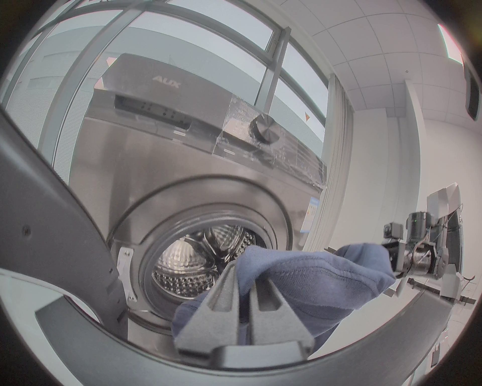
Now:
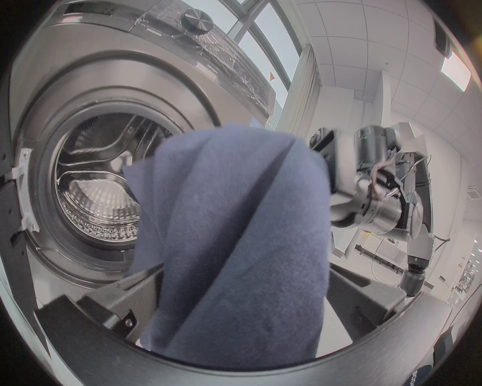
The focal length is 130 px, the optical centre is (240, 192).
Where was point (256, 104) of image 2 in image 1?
[314, 186]
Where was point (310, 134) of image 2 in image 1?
[352, 165]
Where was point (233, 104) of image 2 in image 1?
[297, 194]
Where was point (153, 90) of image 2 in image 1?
[240, 202]
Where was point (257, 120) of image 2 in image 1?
[314, 197]
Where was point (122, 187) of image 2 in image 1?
[192, 245]
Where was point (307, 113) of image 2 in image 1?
[346, 144]
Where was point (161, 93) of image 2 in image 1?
[246, 204]
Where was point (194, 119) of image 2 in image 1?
[269, 216]
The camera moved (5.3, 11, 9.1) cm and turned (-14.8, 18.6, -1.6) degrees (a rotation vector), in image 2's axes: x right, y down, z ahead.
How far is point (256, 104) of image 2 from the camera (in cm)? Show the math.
Match in image 1: (314, 186)
Lens distortion: too large to triangulate
Depth ≈ 28.5 cm
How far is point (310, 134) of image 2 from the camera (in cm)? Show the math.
Match in image 1: (352, 165)
Lens distortion: too large to triangulate
Depth ≈ 206.7 cm
